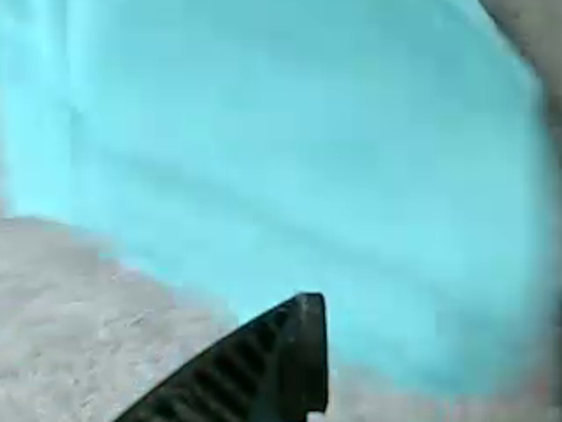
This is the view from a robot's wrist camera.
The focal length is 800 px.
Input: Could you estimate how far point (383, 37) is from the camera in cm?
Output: 22.1
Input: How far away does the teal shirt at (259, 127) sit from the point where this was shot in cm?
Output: 22.9
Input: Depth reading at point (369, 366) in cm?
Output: 25.4
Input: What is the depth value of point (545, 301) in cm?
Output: 24.4
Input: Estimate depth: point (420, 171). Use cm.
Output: 23.3
